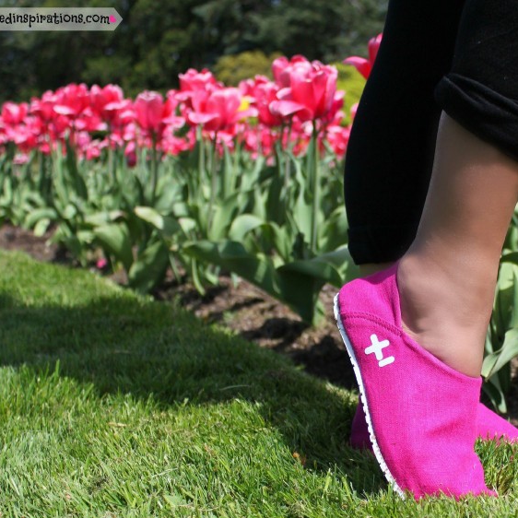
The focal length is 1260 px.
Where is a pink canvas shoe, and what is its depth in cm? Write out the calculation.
Location: (408, 396)
Endpoints: (356, 279), (457, 497)
Apparent span = √((457 - 356)² + (497 - 279)²) = 240 px
Real span ≈ 20.8 cm
Depth = focal length × real span / apparent span = 1260 × 20.8 / 240 = 109.2 cm
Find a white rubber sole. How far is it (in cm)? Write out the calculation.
Location: (365, 400)
Endpoints: (336, 292), (401, 497)
Apparent span = √((401 - 336)² + (497 - 292)²) = 215 px
Real span ≈ 18.7 cm
Depth = focal length × real span / apparent span = 1260 × 18.7 / 215 = 109.6 cm
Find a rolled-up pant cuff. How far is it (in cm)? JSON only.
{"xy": [500, 120], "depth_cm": 100.5}
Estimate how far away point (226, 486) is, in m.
1.130
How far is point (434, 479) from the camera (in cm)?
107.7
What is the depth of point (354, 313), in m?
1.130
